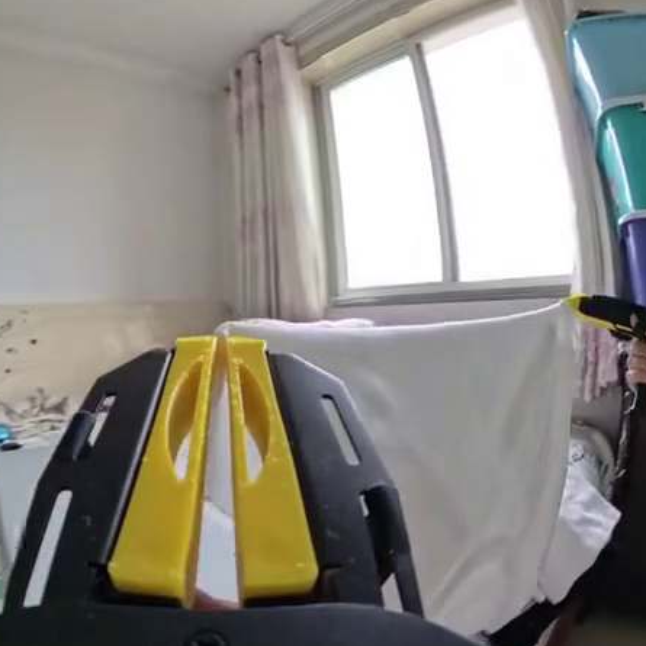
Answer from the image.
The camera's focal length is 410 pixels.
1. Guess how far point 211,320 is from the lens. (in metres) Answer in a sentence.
From the viewpoint of this photo, point 211,320 is 2.915m away.
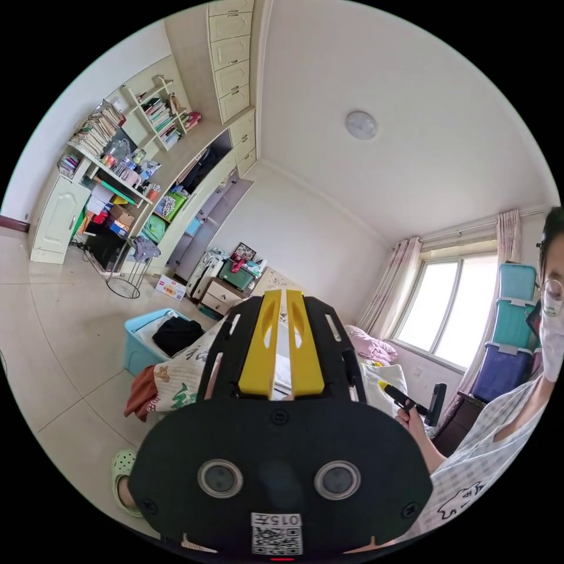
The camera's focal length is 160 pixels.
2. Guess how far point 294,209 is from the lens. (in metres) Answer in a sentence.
From the viewpoint of this photo, point 294,209 is 2.983m away.
